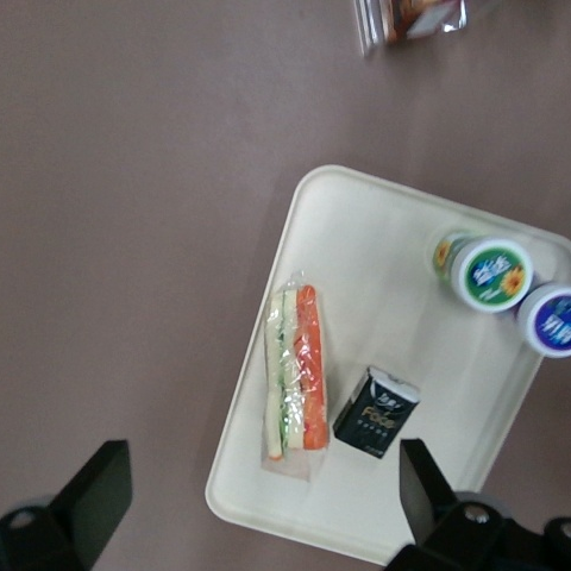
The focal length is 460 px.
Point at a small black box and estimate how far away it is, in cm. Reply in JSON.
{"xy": [376, 413], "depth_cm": 42.6}
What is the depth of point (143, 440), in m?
0.478
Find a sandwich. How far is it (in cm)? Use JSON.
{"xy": [295, 388], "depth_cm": 37.7}
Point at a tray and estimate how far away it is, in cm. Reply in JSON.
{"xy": [388, 263], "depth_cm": 42.1}
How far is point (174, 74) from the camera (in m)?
0.390
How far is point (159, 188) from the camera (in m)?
0.414
